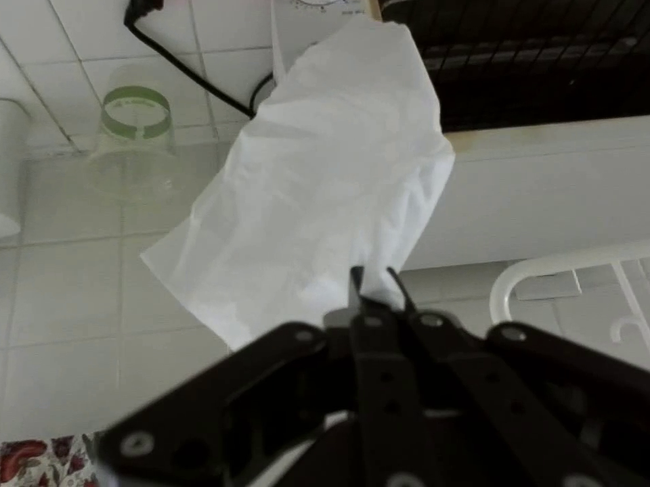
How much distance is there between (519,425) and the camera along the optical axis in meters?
0.087

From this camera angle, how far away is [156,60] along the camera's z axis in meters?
0.464

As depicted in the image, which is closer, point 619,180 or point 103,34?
point 619,180

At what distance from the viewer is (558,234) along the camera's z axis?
0.456 meters

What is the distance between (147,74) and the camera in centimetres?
47.8

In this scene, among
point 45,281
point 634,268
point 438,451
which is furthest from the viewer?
point 634,268

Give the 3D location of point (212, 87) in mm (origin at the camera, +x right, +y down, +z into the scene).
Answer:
(-116, -161, 504)

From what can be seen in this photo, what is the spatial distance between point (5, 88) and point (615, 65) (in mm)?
591

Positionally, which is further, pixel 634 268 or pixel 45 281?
pixel 634 268

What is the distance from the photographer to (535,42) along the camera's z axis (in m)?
0.464

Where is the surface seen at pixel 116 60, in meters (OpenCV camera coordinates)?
(-0.199, -0.175, 0.460)

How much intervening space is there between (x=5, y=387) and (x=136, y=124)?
0.292 meters

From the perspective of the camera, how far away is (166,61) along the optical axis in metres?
0.467

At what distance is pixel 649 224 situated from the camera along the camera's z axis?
0.464m

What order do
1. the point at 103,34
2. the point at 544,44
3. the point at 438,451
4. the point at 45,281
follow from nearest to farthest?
the point at 438,451
the point at 103,34
the point at 544,44
the point at 45,281

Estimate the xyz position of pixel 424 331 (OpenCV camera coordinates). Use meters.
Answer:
(0.025, 0.022, 0.126)

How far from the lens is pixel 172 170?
566 millimetres

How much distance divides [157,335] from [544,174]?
1.238 ft

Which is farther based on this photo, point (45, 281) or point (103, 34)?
point (45, 281)

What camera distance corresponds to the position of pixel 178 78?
0.490m

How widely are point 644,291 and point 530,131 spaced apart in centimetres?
34.7

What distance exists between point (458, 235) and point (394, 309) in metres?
0.303

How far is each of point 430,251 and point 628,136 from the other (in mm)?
182
